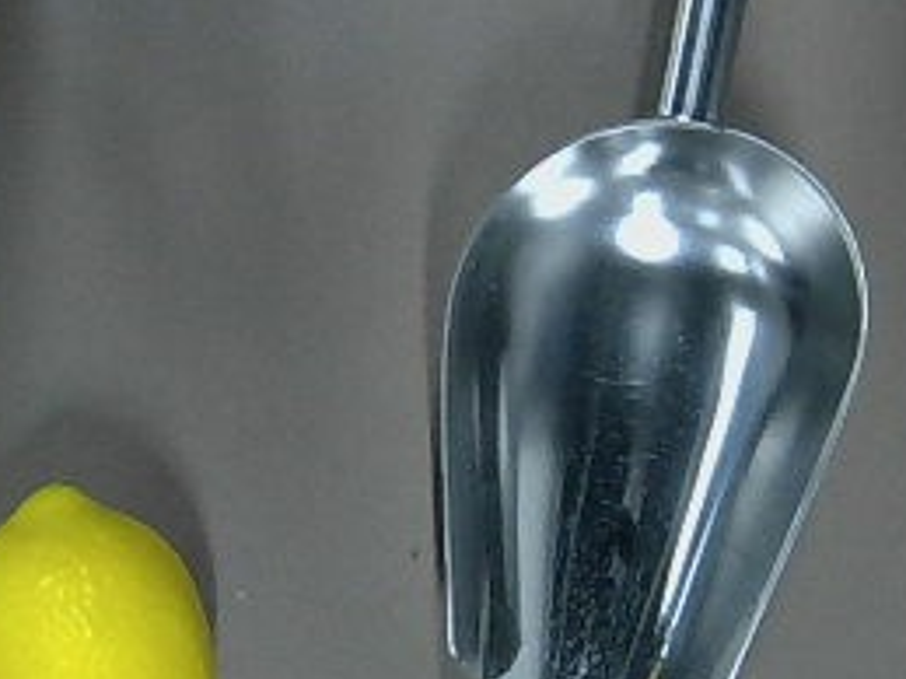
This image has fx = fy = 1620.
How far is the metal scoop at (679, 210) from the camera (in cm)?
37.4
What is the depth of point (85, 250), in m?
0.413
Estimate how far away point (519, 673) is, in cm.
40.6
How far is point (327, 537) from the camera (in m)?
0.415
